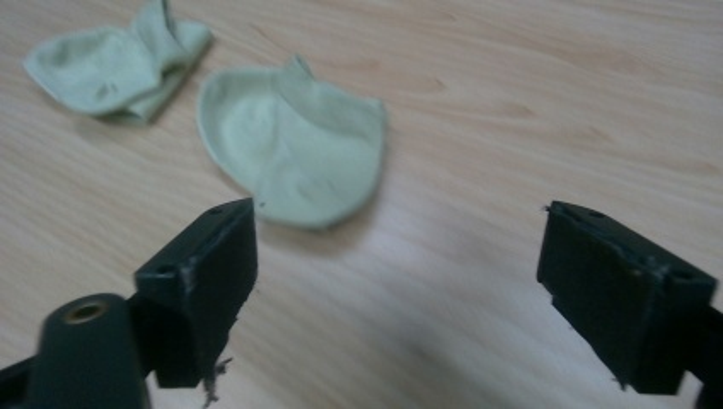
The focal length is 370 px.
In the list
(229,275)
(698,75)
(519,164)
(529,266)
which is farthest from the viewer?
(698,75)

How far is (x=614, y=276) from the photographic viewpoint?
71 mm

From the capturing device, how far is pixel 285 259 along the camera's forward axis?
0.161 meters

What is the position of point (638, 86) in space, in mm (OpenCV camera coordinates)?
(153, -65, 203)

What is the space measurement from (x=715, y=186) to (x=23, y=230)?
32.6cm

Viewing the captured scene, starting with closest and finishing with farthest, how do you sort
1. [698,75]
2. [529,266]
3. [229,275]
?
[229,275]
[529,266]
[698,75]

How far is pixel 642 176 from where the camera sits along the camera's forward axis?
0.570ft

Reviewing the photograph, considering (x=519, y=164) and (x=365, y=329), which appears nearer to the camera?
(x=365, y=329)

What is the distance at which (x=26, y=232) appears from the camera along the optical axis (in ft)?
0.577

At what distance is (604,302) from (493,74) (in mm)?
171

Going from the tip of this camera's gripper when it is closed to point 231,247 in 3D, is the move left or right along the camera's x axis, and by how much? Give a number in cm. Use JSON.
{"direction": "left", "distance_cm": 3.7}

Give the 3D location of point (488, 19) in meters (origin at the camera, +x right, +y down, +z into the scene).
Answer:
(0.083, -0.121, 0.241)

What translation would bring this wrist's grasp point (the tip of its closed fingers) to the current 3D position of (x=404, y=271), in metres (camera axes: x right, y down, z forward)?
(0.010, 0.022, 0.043)

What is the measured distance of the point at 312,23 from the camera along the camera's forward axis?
249 mm

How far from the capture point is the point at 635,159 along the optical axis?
179 millimetres

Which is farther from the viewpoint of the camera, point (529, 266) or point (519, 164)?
point (519, 164)

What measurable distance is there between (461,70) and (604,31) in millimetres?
98

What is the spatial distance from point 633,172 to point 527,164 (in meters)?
0.049

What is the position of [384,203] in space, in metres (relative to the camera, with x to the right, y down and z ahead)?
(0.011, 0.000, 0.173)

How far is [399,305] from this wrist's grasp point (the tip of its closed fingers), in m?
0.050

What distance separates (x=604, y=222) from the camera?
80 mm

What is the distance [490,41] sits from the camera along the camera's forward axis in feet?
0.750

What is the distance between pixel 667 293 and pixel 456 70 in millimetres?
182

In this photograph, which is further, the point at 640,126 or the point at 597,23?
the point at 597,23

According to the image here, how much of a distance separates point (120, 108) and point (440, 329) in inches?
7.72

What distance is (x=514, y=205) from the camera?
169 mm

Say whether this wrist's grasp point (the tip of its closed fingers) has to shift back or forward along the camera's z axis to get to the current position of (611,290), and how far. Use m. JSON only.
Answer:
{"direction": "back", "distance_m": 0.040}
